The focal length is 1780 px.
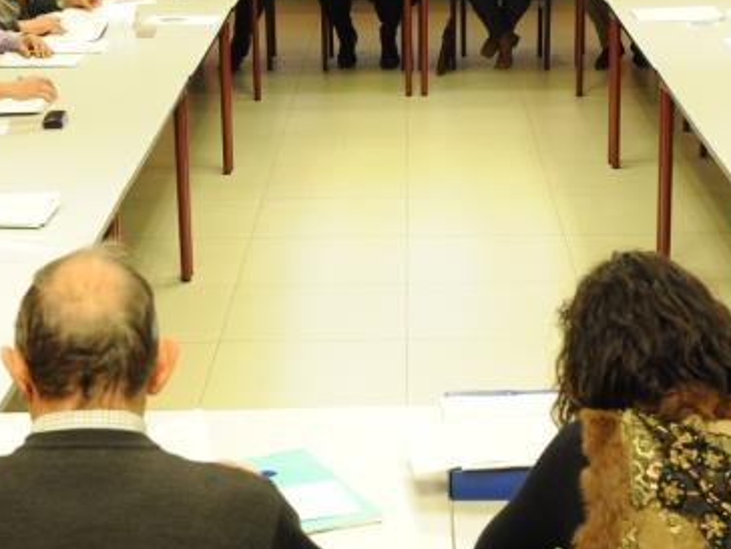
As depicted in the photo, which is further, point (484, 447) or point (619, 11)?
point (619, 11)

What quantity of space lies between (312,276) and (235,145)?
6.88 feet

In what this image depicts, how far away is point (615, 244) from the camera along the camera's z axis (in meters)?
6.46

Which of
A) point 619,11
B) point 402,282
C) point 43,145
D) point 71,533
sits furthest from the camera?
point 619,11

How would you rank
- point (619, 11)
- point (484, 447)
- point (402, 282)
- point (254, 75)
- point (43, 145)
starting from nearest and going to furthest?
point (484, 447) → point (43, 145) → point (402, 282) → point (619, 11) → point (254, 75)

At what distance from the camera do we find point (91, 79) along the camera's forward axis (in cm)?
608

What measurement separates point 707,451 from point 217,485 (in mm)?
600

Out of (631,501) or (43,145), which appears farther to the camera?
(43,145)

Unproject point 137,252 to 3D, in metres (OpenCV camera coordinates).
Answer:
(-0.84, -0.08, 6.50)

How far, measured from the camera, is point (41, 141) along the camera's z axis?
513 centimetres

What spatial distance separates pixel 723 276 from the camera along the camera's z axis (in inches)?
237

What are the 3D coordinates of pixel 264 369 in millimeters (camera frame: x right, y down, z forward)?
(-301, 279, 5263)

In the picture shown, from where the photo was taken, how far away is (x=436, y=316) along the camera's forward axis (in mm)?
5614

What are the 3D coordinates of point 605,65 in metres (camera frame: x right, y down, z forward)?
(1.30, -1.13, 9.63)

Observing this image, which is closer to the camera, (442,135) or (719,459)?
(719,459)

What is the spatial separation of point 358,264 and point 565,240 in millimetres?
788

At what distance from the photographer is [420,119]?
27.8ft

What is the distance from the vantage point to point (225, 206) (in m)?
7.09

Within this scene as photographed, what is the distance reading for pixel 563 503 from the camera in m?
2.24

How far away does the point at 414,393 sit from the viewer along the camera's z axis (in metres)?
4.99

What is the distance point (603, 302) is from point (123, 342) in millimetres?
622

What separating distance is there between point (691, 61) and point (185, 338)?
81.2 inches

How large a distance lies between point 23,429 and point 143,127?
96.6 inches
